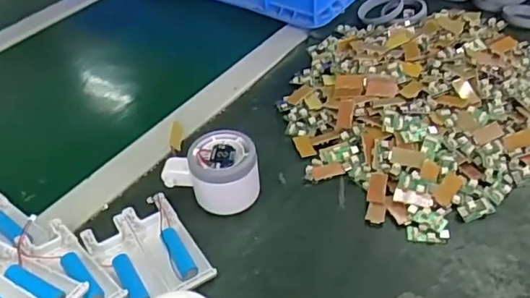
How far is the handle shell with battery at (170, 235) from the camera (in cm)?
43.9
